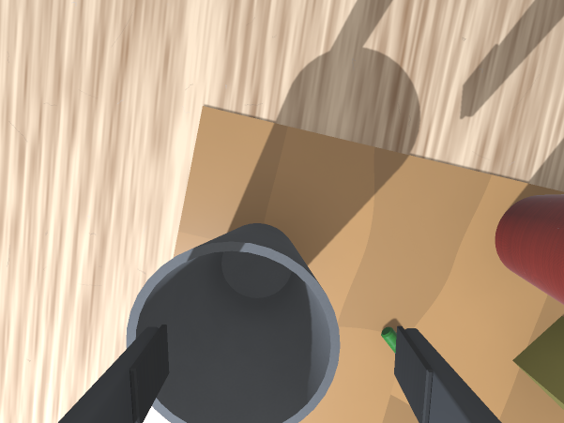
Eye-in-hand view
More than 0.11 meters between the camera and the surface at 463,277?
yes

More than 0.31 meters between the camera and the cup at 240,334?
no

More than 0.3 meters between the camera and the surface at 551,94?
no

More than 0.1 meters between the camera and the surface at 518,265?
yes

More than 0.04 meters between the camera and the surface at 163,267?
yes

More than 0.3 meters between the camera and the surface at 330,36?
no

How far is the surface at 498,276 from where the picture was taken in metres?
Looks like 0.200 meters.

